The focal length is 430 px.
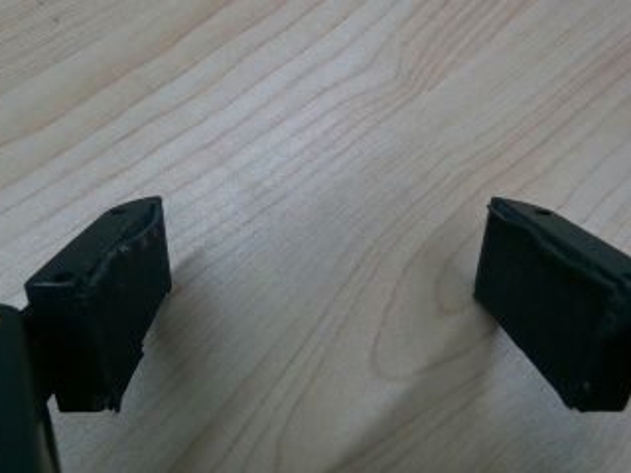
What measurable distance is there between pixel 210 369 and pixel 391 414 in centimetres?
4.0

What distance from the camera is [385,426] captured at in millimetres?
90

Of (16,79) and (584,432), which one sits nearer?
(584,432)

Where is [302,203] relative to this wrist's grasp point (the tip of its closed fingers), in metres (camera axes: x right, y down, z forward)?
(-0.003, -0.004, 0.004)

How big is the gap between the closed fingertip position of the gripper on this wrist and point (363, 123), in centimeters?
3.5

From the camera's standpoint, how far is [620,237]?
11.2cm

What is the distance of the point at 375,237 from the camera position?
0.109 metres

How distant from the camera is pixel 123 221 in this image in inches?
3.01

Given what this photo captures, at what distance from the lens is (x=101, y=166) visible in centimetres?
11.3

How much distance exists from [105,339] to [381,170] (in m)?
0.081

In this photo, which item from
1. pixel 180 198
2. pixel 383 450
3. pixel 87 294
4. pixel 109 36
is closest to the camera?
pixel 87 294

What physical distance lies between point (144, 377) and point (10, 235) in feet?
0.169

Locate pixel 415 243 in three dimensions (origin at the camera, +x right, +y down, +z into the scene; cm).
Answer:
(2.5, 0.2, 10.8)

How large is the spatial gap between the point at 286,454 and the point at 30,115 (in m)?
0.115

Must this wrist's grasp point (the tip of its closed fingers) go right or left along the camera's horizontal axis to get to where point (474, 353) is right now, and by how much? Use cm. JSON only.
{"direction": "right", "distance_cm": 3.6}

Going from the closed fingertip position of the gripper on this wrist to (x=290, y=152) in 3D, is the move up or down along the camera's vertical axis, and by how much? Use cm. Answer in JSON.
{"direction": "up", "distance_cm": 1.9}

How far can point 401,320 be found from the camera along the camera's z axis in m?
0.100

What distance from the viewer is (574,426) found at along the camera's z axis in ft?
0.303

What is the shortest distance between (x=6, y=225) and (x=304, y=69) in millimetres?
93

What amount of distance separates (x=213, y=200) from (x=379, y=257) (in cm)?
4.5

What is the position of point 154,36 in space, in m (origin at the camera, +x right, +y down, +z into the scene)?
(-0.052, -0.064, 0.134)

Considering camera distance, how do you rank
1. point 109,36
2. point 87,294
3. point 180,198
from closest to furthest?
point 87,294
point 180,198
point 109,36

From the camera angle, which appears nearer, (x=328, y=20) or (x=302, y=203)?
(x=302, y=203)

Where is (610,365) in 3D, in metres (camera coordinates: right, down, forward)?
(0.045, 0.020, 0.068)

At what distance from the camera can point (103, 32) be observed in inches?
5.27

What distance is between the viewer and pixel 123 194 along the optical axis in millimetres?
110
